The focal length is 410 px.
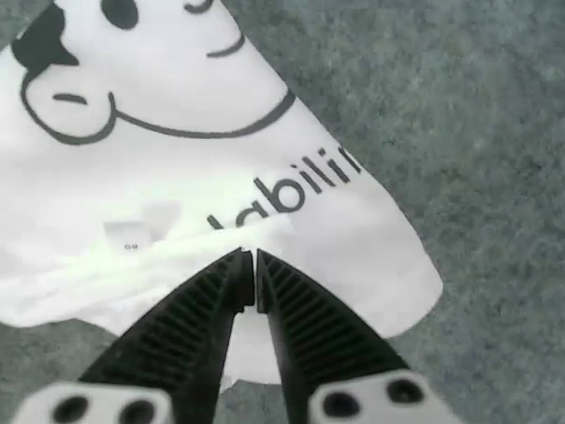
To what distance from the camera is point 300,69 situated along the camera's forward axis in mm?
165

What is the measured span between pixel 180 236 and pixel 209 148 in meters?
0.04

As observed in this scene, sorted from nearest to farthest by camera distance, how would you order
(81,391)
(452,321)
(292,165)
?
(81,391), (292,165), (452,321)

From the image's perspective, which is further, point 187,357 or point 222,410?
point 222,410

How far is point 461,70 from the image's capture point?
171 millimetres

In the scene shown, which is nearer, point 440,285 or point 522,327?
point 440,285

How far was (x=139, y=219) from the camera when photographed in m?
0.16

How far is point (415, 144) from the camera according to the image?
17.8 centimetres

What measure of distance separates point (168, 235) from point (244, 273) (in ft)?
0.17

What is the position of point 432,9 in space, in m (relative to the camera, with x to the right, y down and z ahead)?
(0.059, -0.081, 0.163)

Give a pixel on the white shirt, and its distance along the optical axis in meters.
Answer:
[156,157], 0.152 meters

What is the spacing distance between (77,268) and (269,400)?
0.11m

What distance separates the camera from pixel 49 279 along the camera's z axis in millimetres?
163

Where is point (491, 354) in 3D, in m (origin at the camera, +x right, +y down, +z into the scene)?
(0.106, 0.072, 0.212)

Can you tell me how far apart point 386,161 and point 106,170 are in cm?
11.4

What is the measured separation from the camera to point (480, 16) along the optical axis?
0.17 metres

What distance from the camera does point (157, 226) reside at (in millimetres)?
159

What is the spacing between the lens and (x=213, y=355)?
0.318 feet
